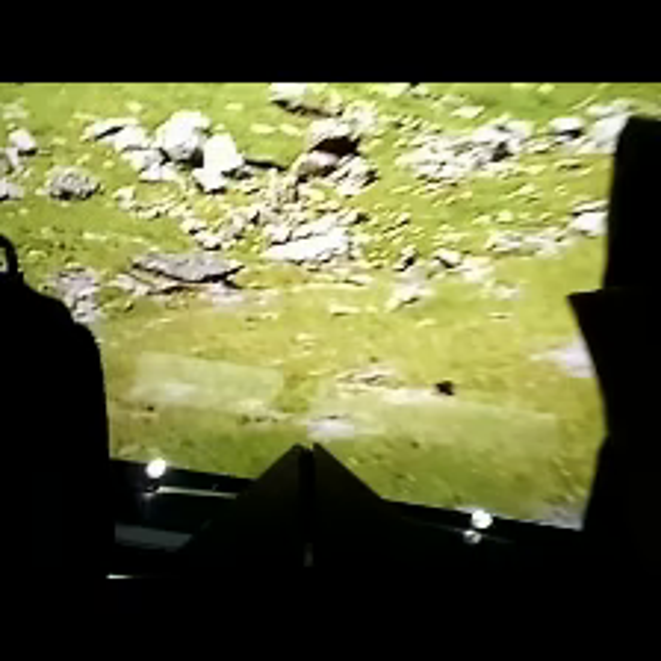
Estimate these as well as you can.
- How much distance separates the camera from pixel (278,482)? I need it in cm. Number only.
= 13.8
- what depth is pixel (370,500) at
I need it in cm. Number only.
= 13.0
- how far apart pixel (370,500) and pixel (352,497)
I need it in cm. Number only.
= 0.3
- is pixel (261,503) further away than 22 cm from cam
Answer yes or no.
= No
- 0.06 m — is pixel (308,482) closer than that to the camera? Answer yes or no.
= No
